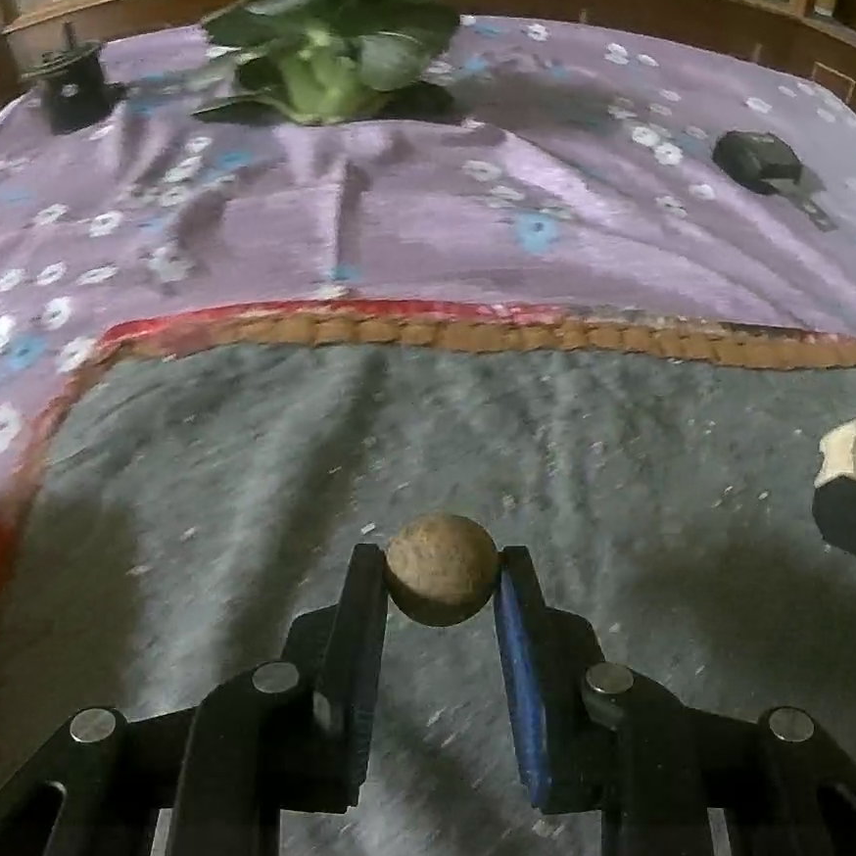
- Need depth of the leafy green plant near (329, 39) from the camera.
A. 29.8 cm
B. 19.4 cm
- A.
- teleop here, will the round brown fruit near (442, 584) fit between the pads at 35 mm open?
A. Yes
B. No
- A.
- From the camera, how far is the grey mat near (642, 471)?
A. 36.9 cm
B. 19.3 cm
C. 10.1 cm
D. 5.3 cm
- B.
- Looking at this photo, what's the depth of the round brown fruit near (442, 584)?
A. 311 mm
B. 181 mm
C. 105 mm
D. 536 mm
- C.
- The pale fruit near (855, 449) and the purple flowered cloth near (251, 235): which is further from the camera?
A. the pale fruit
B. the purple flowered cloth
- B.
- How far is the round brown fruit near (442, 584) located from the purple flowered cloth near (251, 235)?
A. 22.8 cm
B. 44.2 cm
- A.
